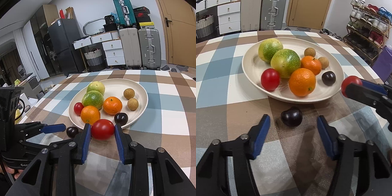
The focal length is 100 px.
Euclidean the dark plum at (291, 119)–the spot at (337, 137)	8 centimetres
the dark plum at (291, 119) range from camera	14 centimetres
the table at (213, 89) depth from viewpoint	17 centimetres
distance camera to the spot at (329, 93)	20 centimetres
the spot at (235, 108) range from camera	16 centimetres
